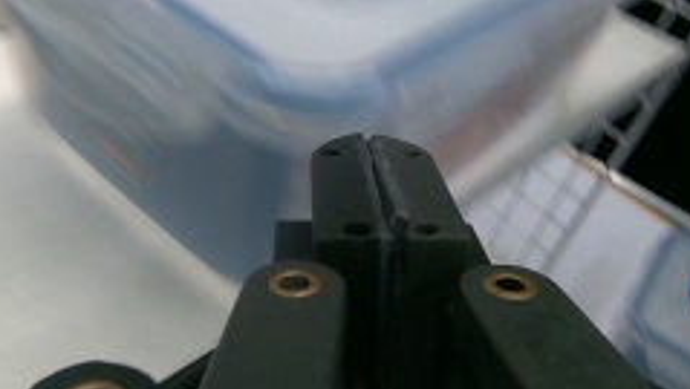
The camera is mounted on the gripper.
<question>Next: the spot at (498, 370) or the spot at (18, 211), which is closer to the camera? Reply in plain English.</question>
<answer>It's the spot at (498, 370).</answer>
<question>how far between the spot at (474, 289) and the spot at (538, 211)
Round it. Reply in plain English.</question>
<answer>Close to 0.46 metres.</answer>
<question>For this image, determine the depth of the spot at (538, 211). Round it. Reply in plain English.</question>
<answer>Roughly 0.51 metres from the viewpoint.</answer>
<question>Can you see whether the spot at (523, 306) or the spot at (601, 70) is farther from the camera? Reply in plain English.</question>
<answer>The spot at (601, 70).</answer>
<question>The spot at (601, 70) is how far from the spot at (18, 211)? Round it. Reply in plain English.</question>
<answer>It comes to 0.35 metres.</answer>
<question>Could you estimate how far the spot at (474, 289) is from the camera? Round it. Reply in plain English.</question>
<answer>Estimated at 0.08 metres.</answer>
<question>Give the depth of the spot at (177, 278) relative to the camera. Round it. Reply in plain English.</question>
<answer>0.38 metres, roughly.</answer>
